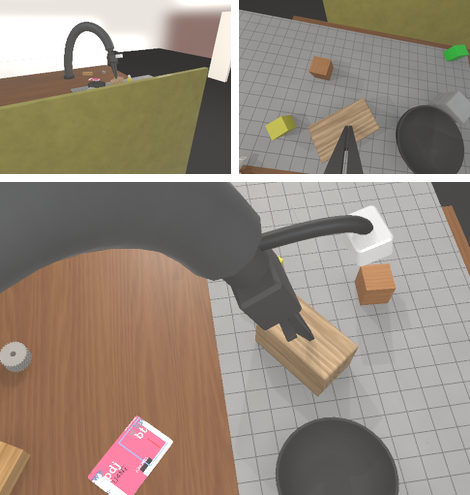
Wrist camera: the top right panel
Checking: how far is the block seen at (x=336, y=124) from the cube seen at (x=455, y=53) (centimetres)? 33.8 centimetres
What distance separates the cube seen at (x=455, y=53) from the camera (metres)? 0.231 metres
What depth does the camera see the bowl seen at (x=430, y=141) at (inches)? 7.8 inches
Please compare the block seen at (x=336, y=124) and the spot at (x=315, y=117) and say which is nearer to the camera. The block seen at (x=336, y=124)
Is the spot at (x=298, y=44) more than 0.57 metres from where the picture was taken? No
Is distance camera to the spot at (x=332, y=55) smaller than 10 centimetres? No
